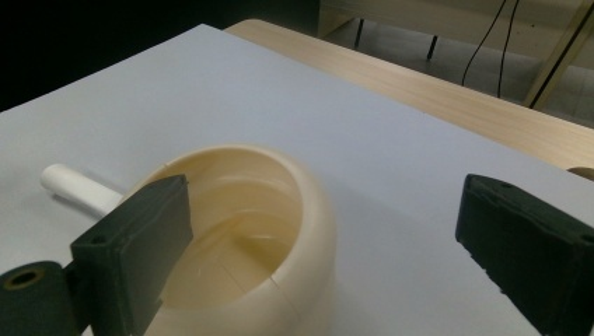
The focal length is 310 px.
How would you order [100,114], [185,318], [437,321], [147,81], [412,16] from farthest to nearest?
[412,16] → [147,81] → [100,114] → [437,321] → [185,318]

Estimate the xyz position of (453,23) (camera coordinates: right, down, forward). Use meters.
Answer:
(0.638, -0.589, 1.232)

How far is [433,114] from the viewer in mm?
340

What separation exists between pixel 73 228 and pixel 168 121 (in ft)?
0.461

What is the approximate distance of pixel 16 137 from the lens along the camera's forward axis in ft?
1.100

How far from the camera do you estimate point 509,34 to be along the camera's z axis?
1.109 meters

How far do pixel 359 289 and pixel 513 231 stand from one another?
0.139 metres

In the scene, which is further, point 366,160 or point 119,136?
point 119,136

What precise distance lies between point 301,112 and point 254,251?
16.3 centimetres

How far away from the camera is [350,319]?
0.184 metres

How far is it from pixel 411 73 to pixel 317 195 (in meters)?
0.331

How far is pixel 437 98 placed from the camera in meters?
0.357

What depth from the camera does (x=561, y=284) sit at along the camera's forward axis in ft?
0.206

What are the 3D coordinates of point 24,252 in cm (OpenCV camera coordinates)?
(-21.0, 6.6, 23.3)

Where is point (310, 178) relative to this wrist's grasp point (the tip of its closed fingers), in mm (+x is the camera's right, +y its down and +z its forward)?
(-3, -2, 26)

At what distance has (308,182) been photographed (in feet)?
0.443

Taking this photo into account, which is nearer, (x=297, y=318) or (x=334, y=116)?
(x=297, y=318)

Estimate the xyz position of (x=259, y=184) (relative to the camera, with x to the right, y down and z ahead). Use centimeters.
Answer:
(-2.0, 0.9, 16.5)

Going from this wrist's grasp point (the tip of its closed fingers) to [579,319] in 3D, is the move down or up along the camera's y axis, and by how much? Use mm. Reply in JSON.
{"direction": "down", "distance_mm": 25}

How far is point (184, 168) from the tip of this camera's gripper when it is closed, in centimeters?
7.9

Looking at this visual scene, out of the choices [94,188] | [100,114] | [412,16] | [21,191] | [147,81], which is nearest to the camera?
[94,188]

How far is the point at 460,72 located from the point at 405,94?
145.2 cm

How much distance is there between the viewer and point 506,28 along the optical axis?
1.129 metres

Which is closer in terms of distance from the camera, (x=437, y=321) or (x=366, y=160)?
(x=437, y=321)

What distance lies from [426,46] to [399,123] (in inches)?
68.01

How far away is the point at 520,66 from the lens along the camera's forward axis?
1514 mm

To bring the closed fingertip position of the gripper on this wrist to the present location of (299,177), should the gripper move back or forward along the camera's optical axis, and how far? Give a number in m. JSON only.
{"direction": "forward", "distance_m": 0.024}
